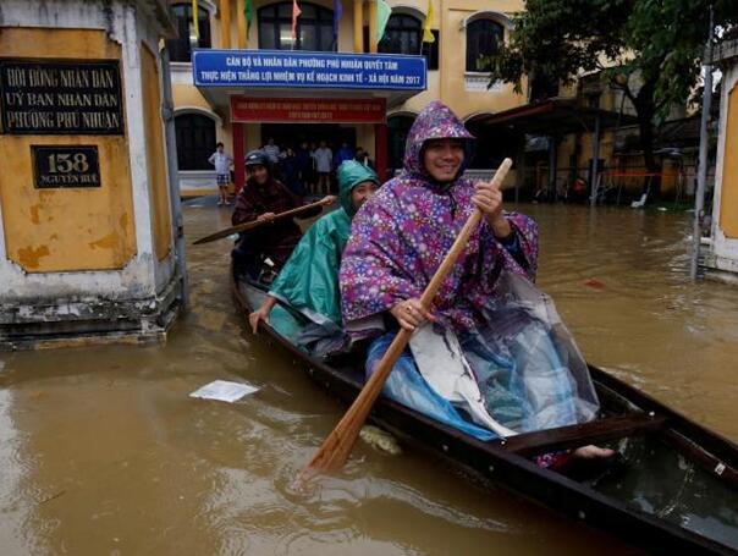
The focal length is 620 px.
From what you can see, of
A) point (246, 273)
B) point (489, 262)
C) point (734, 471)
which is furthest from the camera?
point (246, 273)

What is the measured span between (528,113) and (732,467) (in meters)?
14.9

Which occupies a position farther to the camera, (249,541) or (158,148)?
(158,148)

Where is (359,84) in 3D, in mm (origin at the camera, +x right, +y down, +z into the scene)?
(-222, -4687, 14953)

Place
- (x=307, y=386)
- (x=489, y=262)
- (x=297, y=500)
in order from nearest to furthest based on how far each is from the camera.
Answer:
(x=297, y=500), (x=489, y=262), (x=307, y=386)

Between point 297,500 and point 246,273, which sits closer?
point 297,500

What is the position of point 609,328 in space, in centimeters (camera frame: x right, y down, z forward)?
(191, 40, 490)

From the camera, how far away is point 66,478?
2648 millimetres

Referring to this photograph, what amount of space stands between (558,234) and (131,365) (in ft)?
27.0

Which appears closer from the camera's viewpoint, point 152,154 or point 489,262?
point 489,262

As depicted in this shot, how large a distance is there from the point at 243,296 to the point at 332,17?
1495 cm

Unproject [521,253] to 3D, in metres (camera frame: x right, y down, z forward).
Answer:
(0.74, -0.12, 2.99)

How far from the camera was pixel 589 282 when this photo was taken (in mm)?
6547

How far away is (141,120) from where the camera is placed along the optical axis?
14.1 ft

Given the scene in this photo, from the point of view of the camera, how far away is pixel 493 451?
209cm

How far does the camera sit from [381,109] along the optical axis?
16531mm

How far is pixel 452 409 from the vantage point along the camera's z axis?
8.24 feet

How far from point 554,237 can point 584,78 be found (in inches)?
459

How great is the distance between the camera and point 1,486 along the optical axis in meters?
2.61

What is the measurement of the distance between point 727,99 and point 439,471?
5148 millimetres

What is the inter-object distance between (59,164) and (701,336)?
15.7ft

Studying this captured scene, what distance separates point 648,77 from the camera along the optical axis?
7887mm

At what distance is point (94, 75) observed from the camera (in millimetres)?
4156
